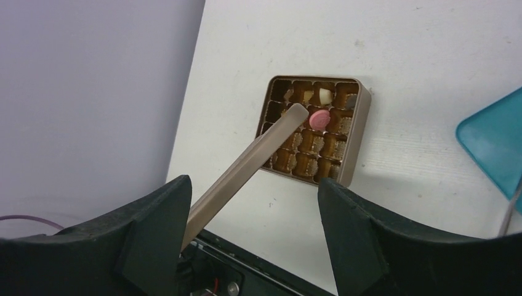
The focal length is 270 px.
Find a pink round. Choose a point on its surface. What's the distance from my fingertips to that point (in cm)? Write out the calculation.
Where the fingertips would meet: pixel (253, 180), depth: about 14.9 cm
Pink round: pixel (319, 118), depth: about 46.6 cm
Ahead = object depth - fingertip depth = 46.6 - 14.9 = 31.7 cm
Right of the fingertips: about 10.9 cm
Down from the fingertips: about -6.8 cm
Distance = sqrt(ahead^2 + right^2 + down^2) = sqrt(31.7^2 + 10.9^2 + (-6.8)^2) = 34.2 cm
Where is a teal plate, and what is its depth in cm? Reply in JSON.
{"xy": [488, 132], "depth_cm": 35.5}
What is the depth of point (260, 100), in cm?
60.4
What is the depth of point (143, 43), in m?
0.712
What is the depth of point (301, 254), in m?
0.490
